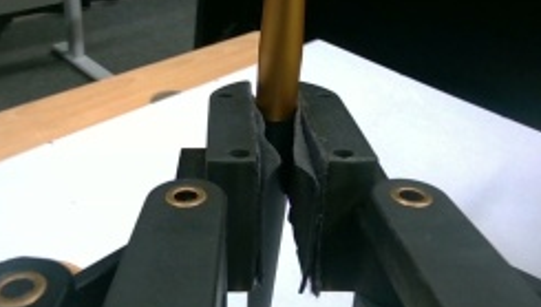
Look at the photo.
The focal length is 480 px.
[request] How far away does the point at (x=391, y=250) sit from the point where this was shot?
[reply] 7.1 cm
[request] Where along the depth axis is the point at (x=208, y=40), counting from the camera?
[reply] 157.6 cm
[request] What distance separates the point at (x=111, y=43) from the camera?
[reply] 201.6 cm
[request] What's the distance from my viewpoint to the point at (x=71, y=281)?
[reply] 6.0 cm
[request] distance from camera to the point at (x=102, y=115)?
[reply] 46.7 cm
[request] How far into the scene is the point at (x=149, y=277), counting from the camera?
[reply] 5.9 cm
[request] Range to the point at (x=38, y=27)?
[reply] 206.6 cm
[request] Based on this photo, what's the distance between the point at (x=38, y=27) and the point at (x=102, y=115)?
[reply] 189.7 cm
